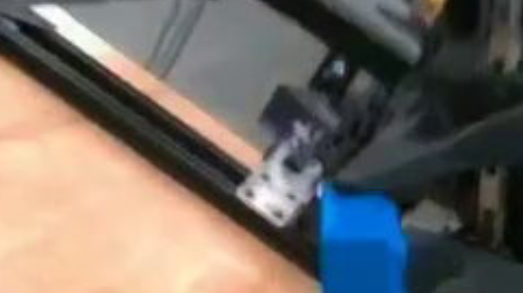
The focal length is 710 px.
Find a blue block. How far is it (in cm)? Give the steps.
Pixel: (363, 250)
Opposite edges: (320, 264), (404, 264)
Span in the image = 404 − 320 = 84 px
Actual span ≈ 2.4 cm
Depth = focal length × actual span / span in the image = 710 × 2.4 / 84 = 20.3 cm
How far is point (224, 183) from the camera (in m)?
0.610
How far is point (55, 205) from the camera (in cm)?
48.3
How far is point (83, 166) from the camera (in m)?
0.543
